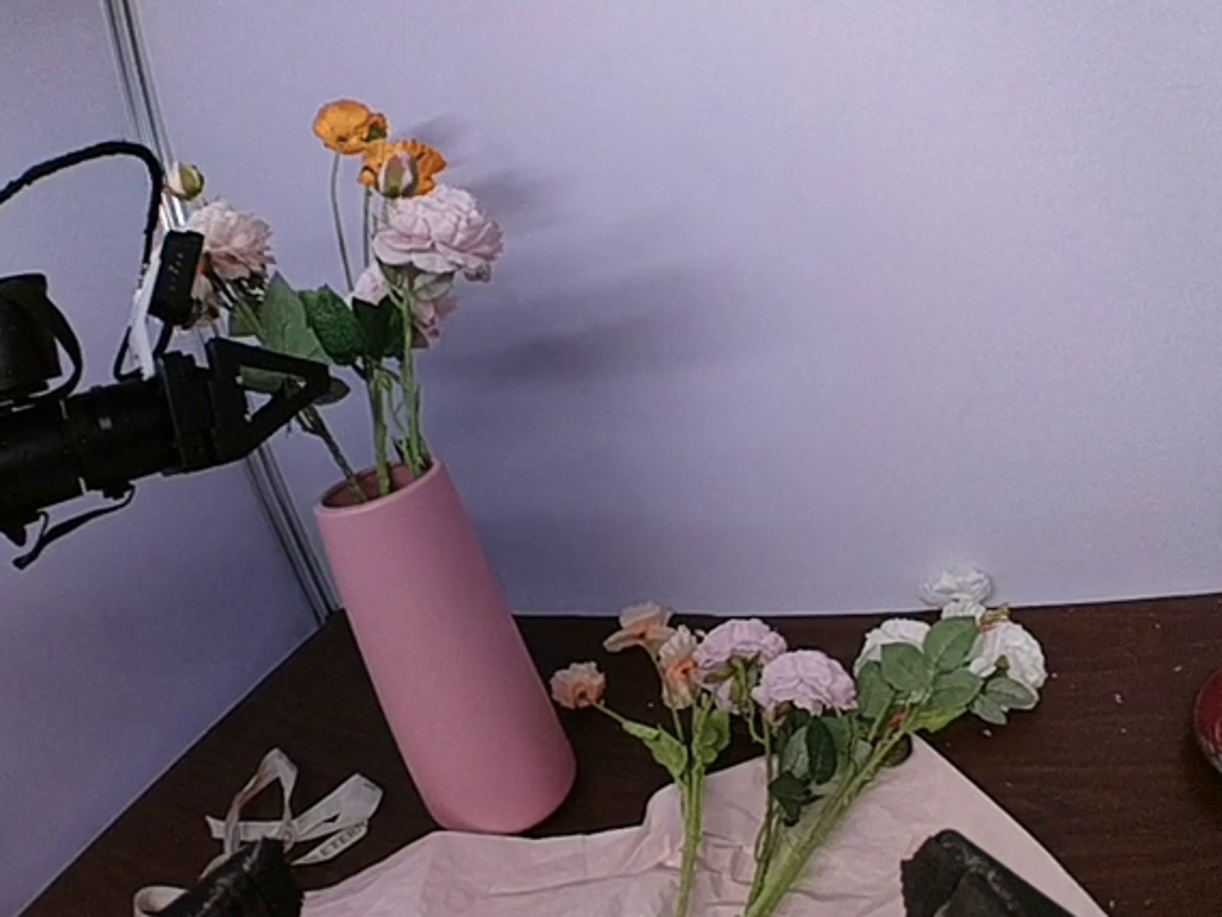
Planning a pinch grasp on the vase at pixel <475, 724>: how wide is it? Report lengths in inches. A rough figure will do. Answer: ~4 inches
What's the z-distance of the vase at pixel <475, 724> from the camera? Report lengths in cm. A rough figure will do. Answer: ~46 centimeters
